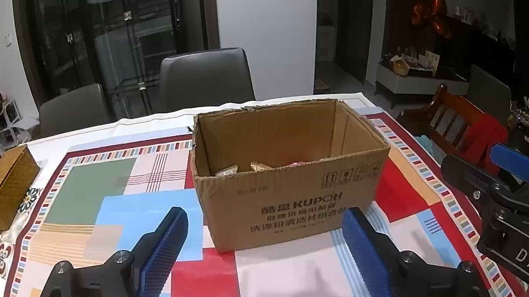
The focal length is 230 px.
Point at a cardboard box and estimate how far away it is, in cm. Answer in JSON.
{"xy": [249, 209], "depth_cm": 25.7}
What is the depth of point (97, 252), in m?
0.292
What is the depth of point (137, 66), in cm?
134.1
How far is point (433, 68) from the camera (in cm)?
200.9
